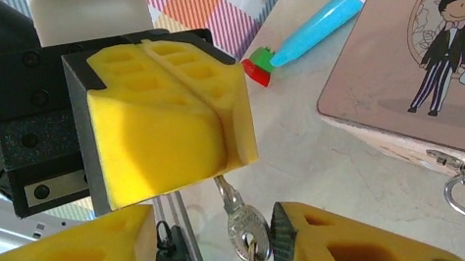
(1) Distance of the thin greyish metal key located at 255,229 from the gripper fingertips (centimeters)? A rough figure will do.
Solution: 1 centimeter
